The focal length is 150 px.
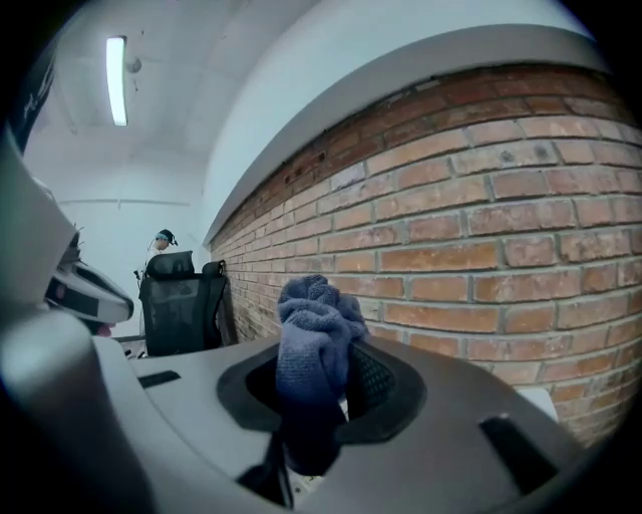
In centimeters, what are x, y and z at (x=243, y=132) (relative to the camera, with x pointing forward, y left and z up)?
(64.0, 45.1, 69.8)

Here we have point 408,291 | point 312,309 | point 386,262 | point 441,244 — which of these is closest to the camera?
point 312,309

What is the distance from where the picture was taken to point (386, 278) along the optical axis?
0.320 m

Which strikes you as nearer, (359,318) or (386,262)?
(359,318)

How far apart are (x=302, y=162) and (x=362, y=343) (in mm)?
604

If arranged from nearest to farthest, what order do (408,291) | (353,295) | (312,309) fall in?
(312,309)
(408,291)
(353,295)

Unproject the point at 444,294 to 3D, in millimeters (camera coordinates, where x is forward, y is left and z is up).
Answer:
(239, -228, -70)

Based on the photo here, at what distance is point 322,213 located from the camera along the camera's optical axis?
45.0cm

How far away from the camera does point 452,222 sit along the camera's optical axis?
0.227 meters

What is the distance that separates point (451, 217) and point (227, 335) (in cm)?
218.2

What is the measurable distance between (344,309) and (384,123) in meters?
0.448

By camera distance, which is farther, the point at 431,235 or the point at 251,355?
the point at 431,235

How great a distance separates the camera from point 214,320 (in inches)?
42.36

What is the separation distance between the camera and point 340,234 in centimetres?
40.6

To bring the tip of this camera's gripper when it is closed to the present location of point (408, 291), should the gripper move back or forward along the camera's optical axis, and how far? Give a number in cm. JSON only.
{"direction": "forward", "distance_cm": 18.1}

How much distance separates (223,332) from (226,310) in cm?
31.5

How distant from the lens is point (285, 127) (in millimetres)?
359

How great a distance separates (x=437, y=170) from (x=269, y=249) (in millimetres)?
674

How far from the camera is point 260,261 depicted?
29.93 inches

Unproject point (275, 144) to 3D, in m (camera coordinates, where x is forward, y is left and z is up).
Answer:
(0.422, 0.163, 0.377)

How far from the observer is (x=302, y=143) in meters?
0.436

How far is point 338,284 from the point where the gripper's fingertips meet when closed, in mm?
310

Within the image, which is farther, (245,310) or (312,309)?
(245,310)

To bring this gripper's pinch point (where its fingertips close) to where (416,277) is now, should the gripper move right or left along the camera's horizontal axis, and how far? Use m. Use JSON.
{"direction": "right", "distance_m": 0.193}

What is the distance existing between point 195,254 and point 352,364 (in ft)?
9.749

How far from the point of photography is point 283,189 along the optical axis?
602 mm

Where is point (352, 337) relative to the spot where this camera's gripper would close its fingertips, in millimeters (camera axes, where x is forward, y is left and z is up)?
(-17, -25, 1)
